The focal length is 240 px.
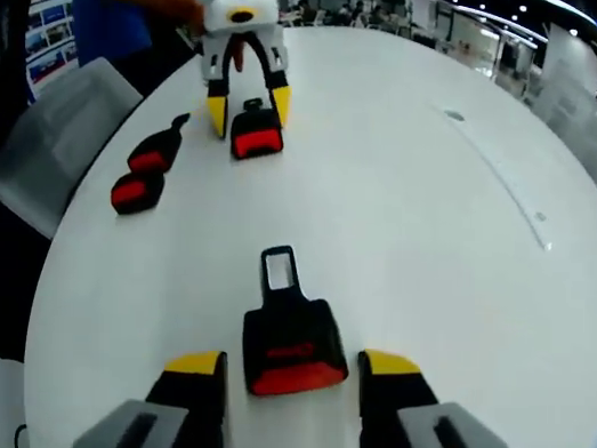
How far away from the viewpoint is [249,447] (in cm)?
8.9

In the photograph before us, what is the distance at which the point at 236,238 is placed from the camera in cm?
17.6

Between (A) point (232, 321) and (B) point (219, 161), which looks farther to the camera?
(B) point (219, 161)

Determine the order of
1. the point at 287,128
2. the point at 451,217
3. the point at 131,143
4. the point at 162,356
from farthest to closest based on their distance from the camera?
1. the point at 131,143
2. the point at 287,128
3. the point at 451,217
4. the point at 162,356

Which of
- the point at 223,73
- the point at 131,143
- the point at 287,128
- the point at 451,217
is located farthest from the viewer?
the point at 131,143

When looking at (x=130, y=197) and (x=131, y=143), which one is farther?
(x=131, y=143)

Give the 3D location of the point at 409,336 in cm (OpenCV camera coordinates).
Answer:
(7.0, 6.7, 12.6)

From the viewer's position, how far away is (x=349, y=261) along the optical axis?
0.527 ft

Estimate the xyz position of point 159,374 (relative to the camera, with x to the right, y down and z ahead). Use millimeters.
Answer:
(-89, 95, 114)

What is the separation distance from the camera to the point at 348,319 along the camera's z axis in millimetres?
136

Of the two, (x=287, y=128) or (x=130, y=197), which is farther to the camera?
(x=287, y=128)

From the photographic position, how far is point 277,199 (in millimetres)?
198

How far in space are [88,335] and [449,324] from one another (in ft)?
0.897

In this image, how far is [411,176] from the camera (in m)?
0.213

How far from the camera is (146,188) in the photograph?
187mm

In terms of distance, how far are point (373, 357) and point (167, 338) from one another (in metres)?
0.128

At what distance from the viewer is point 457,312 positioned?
0.434 feet

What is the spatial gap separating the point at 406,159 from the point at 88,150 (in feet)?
1.700

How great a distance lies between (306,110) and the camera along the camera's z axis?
30.0 cm

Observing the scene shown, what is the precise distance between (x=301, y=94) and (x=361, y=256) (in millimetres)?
288

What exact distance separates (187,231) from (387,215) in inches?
6.34

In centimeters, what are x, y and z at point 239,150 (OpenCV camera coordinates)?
(-5.6, -7.2, 22.0)

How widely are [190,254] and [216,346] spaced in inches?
2.93
